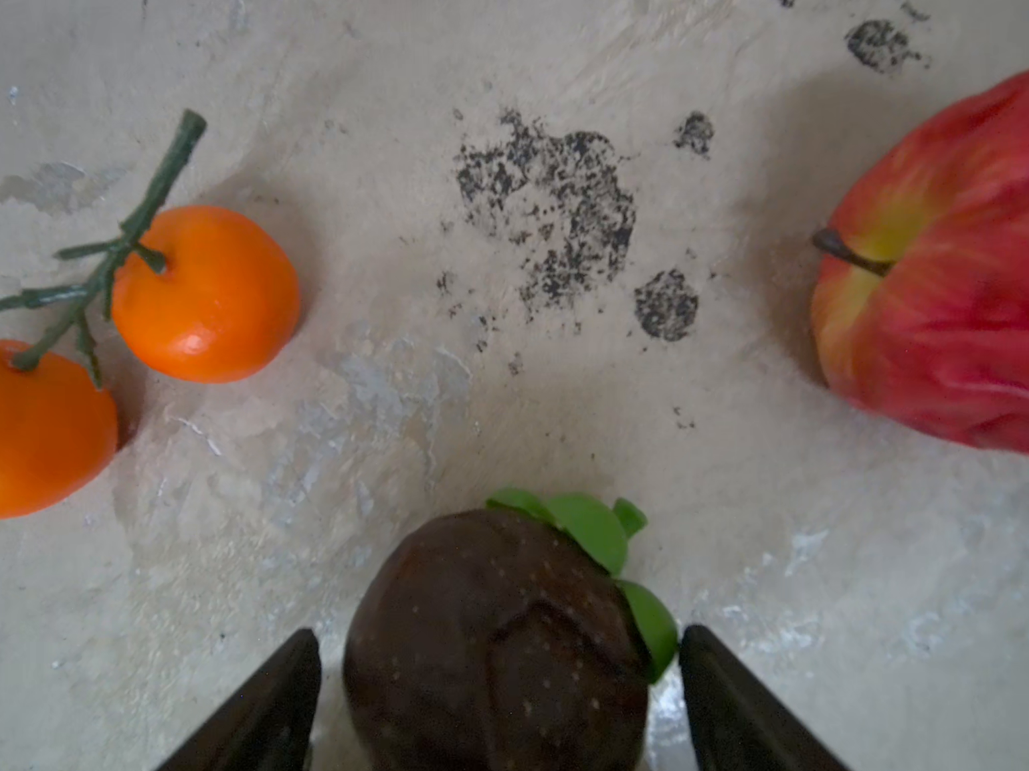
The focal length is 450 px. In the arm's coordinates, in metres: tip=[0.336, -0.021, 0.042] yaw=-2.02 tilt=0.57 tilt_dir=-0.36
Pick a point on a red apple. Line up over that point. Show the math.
Red apple: pixel (976, 329)
Spot straight below the gripper: (491, 657)
Gap right in the picture ≈ 0.086 m
Gap up in the picture ≈ 0.060 m
Picture right, in the arm's axes = (cos(yaw), sin(yaw)) = (cos(-2.02), sin(-2.02)) = (-0.434, -0.901)
Picture up, in the arm's axes = (-sin(yaw), cos(yaw)) = (0.901, -0.434)
Move = gap right × picture right + gap up × picture up = 0.086 × (-0.434, -0.901) + 0.060 × (0.901, -0.434) = (0.017, -0.104) m
Goal = tip + move = (0.336, -0.021) + (0.017, -0.104) = (0.353, -0.125) m
Length of the move = √(0.017² + (-0.104)²) = 0.105 m
Lined up already (within 0.02 m)? 0.105 ≥ 0.02, so no
